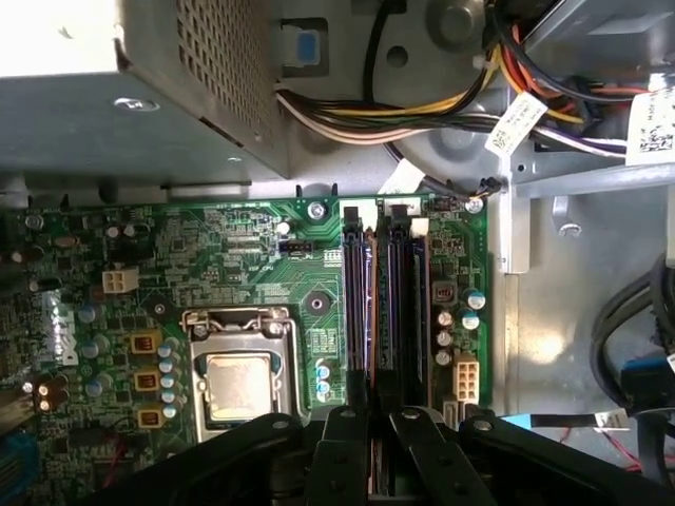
Q: To pick up the white tag seen at <525, 110>, how wide is it across?
A: 1.2 cm.
Q: Given the motherboard seen at <160, 326> and the white tag seen at <525, 110>, return the one closer to the camera.
A: The white tag.
